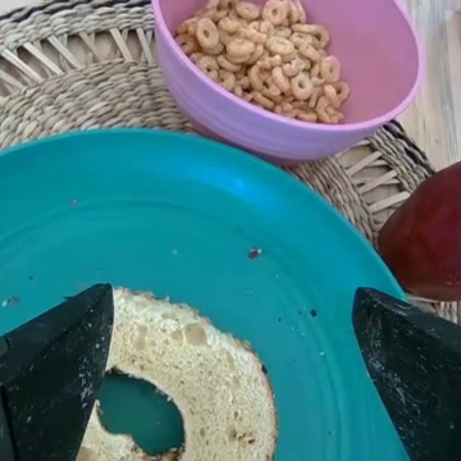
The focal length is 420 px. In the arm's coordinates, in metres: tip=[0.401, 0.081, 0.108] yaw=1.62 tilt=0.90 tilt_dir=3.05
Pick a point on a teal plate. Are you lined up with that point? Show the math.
Teal plate: pixel (136, 209)
Where the gripper would land if lowered straight down: (194, 362)
Gap right in the picture ≈ -0.028 m
Gap up in the picture ≈ 0.080 m
Picture right, in the arm's axes = (cos(yaw), sin(yaw)) = (cos(1.62), sin(1.62)) = (-0.049, 0.999)
Picture up, in the arm's axes = (-sin(yaw), cos(yaw)) = (-0.999, -0.049)
Move = gap right * picture right + gap up * picture up = -0.028 * (-0.049, 0.999) + 0.080 * (-0.999, -0.049) = (-0.079, -0.032) m
New position = tip + move = (0.401, 0.081) + (-0.079, -0.032) = (0.322, 0.049) m
Distance to move = sqrt((-0.079)^2 + (-0.032)^2) = 0.085 m
Lined up (within 0.02 m)? 0.085 >= 0.02, so no
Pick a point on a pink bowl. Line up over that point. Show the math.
Pink bowl: pixel (375, 46)
Where the gripper would land if lowered straight down: (194, 362)
Gap right in the picture ≈ 0.107 m
Gap up in the picture ≈ 0.186 m
Picture right, in the arm's axes = (cos(yaw), sin(yaw)) = (cos(1.62), sin(1.62)) = (-0.049, 0.999)
Picture up, in the arm's axes = (-sin(yaw), cos(yaw)) = (-0.999, -0.049)
Move = gap right * picture right + gap up * picture up = 0.107 * (-0.049, 0.999) + 0.186 * (-0.999, -0.049) = (-0.191, 0.098) m
New position = tip + move = (0.401, 0.081) + (-0.191, 0.098) = (0.210, 0.179) m
Distance to move = sqrt((-0.191)^2 + 0.098^2) = 0.215 m
Already lined up (within 0.02 m)? 0.215 >= 0.02, so no
